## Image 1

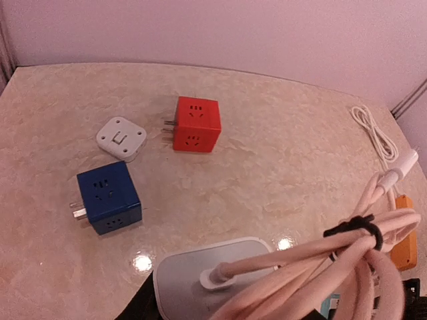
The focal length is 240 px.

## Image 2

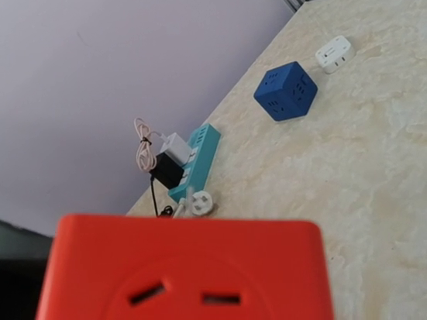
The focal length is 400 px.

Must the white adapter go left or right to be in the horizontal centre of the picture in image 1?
right

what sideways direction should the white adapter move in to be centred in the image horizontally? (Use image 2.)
left

